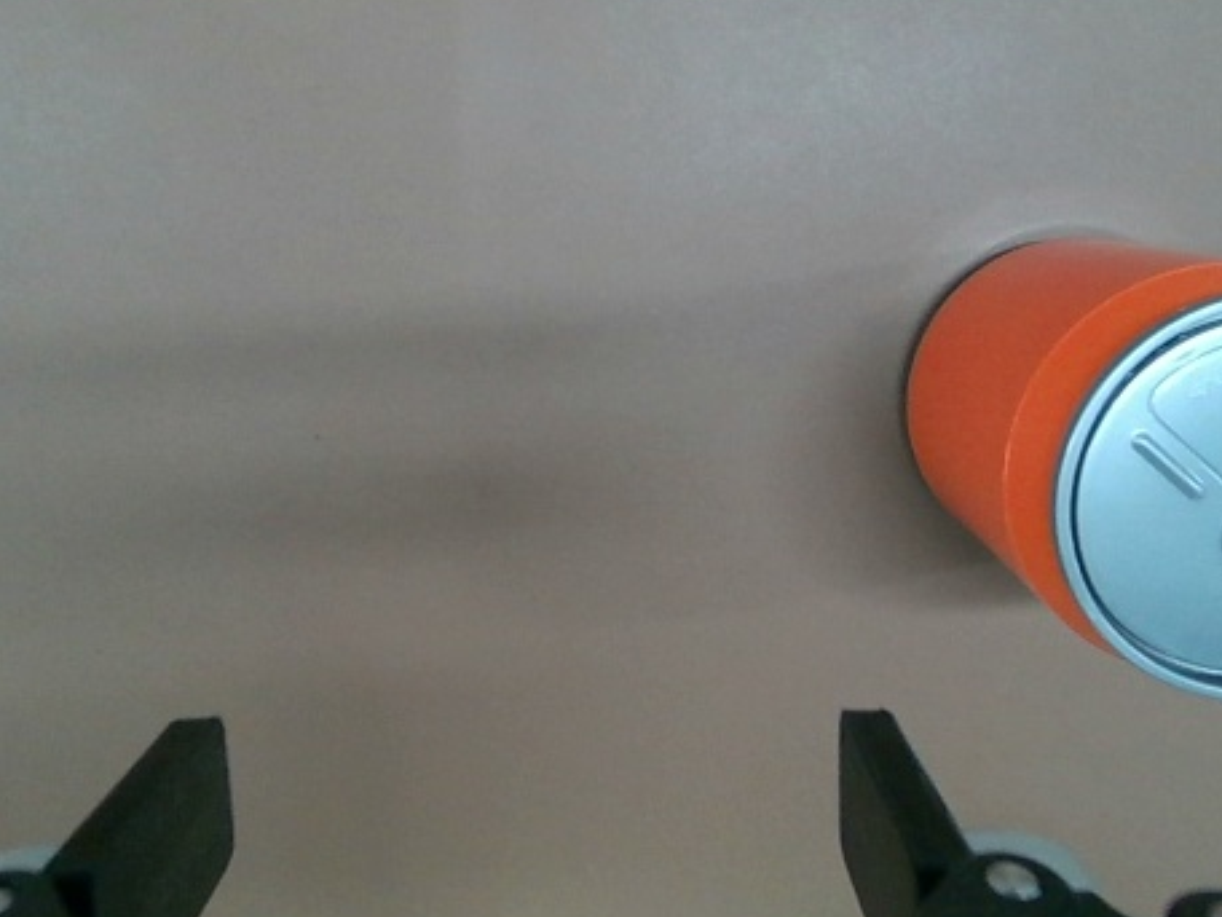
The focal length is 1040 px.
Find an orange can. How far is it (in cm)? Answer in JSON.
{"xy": [1201, 446], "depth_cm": 39.9}
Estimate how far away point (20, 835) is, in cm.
68.2
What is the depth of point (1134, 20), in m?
0.56
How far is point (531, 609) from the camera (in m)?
0.64
